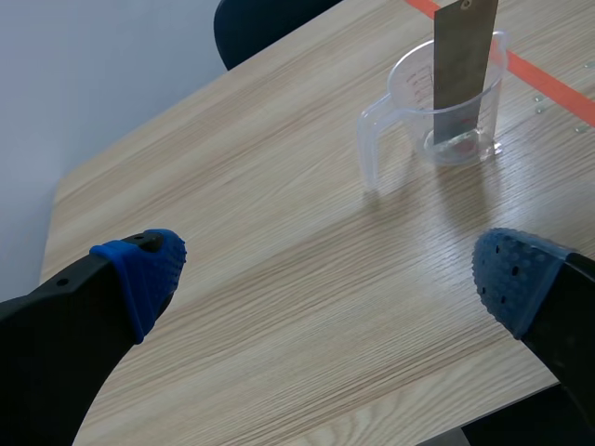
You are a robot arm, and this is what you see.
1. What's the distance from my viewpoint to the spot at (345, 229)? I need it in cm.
35.9 centimetres.
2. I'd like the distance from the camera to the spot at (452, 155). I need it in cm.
33.0 centimetres.
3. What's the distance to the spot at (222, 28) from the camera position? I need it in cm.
60.4 centimetres.
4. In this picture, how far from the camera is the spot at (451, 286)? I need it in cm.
29.0 centimetres.
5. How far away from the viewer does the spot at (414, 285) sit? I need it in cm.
30.3 centimetres.
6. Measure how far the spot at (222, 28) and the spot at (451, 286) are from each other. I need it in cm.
55.4 centimetres.
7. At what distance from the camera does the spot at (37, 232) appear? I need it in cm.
60.8 centimetres.
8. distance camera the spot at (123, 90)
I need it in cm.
75.0 centimetres.
